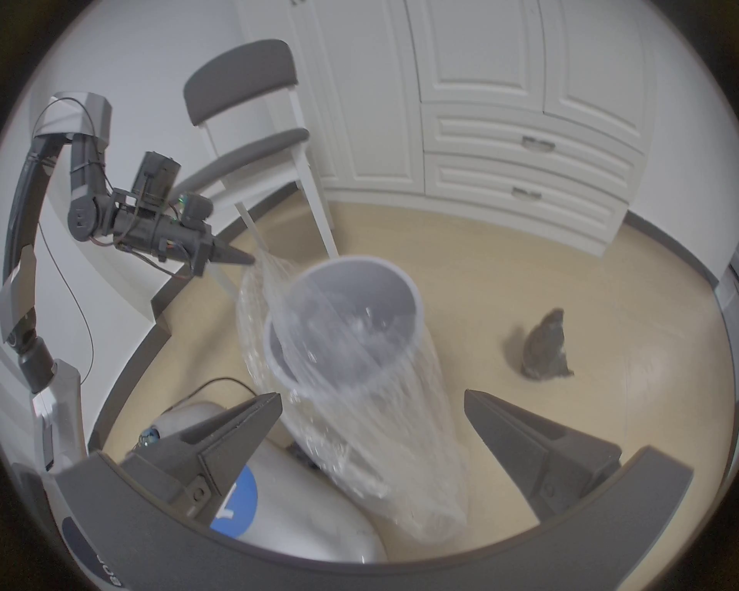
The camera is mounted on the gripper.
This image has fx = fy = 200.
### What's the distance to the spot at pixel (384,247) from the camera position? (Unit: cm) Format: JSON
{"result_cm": 72.7}

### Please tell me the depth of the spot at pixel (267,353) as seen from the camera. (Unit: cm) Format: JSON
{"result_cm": 23.3}

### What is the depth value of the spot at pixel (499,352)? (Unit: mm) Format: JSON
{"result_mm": 414}

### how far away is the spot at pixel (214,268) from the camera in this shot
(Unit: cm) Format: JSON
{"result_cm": 45.8}

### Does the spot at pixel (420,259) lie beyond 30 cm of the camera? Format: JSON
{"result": true}

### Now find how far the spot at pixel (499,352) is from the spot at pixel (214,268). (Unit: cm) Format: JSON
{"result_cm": 76.2}

